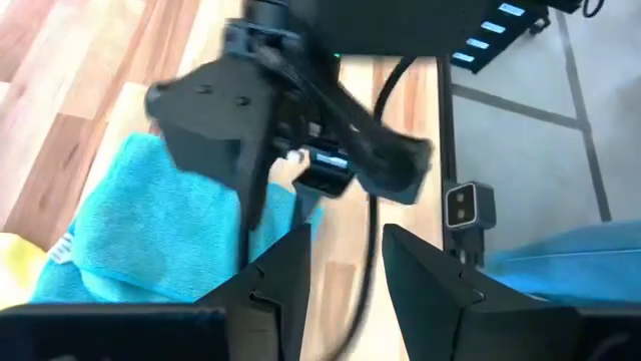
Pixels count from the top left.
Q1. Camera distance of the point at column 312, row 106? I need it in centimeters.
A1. 13.9 centimeters.

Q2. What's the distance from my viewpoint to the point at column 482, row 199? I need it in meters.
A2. 0.326 meters.

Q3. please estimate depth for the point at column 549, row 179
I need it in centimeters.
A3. 156.6 centimeters.

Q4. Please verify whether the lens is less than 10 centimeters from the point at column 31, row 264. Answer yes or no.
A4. No.

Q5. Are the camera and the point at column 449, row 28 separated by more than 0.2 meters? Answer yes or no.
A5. No.

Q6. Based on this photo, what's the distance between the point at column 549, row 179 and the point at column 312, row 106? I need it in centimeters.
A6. 180.7 centimeters.

